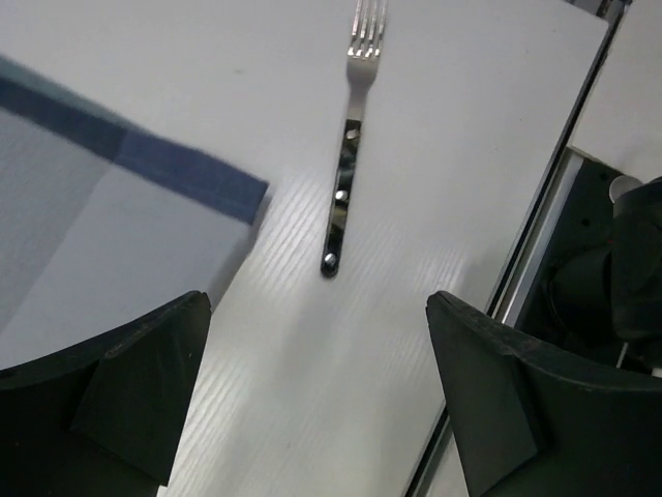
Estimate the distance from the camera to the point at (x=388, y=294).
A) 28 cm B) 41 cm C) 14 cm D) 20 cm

A

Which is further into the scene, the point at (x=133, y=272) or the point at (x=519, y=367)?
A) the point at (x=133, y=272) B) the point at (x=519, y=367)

A

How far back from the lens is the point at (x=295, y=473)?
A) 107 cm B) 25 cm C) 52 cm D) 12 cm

B

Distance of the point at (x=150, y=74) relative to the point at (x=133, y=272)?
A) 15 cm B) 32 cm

A

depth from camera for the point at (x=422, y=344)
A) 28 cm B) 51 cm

A

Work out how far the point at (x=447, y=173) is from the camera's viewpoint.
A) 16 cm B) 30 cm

B

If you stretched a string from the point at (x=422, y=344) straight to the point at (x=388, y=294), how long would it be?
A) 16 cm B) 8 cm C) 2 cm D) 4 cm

D

